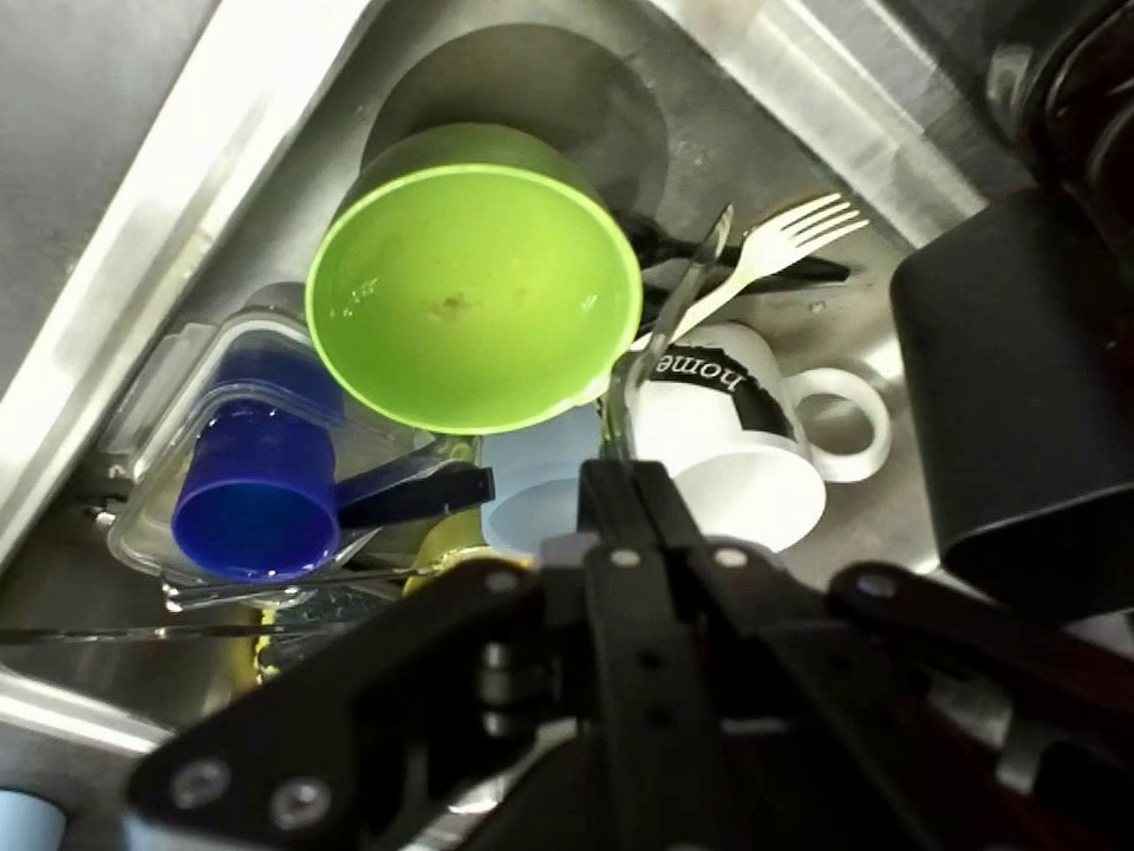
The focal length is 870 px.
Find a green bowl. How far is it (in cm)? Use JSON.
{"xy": [475, 273], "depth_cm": 41.1}
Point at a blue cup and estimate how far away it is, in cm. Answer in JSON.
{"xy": [254, 512], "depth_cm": 45.2}
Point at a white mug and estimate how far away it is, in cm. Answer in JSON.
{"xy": [716, 400], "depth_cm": 43.5}
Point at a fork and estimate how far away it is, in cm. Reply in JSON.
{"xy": [821, 220], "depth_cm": 43.0}
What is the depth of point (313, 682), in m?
0.10
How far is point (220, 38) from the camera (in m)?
0.25
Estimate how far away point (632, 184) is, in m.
0.43
